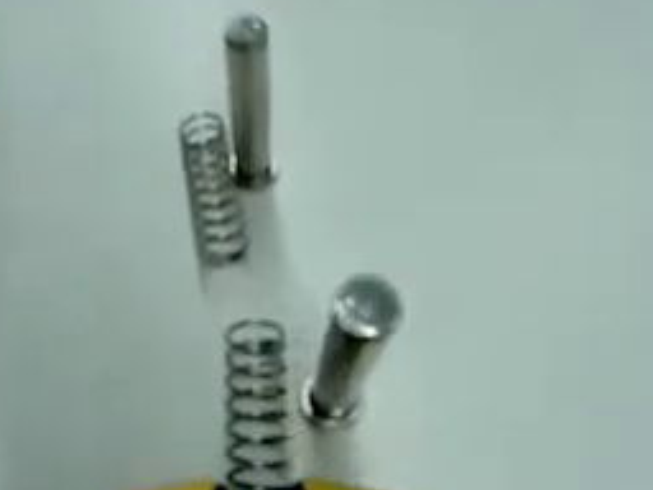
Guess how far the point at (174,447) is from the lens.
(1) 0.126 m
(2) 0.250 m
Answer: 1
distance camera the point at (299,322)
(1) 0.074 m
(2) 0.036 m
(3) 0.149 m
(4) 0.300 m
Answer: 3
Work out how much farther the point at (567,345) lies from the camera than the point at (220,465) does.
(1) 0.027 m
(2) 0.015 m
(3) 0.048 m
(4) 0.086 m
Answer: 1
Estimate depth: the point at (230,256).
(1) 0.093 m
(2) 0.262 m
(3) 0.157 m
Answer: 3
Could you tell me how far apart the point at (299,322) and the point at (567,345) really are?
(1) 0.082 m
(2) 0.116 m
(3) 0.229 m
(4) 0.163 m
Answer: 1
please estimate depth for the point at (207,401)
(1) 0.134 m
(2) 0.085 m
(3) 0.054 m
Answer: 1
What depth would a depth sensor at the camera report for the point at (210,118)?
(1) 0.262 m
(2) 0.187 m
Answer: 2
